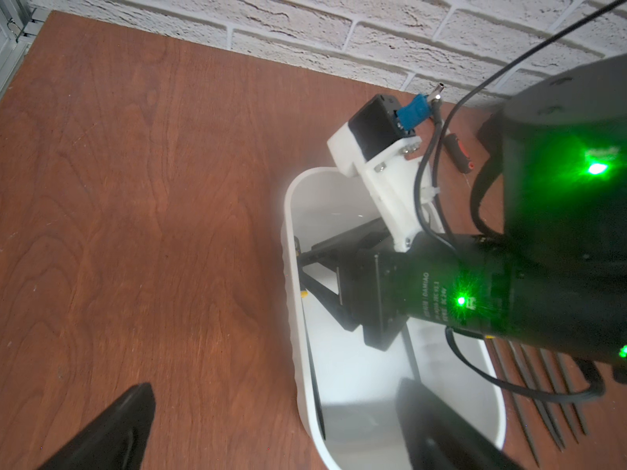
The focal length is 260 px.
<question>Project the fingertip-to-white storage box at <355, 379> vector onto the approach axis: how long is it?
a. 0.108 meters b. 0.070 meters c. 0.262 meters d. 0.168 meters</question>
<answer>a.</answer>
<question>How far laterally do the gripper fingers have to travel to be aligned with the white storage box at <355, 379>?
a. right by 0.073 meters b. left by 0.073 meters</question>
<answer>a.</answer>
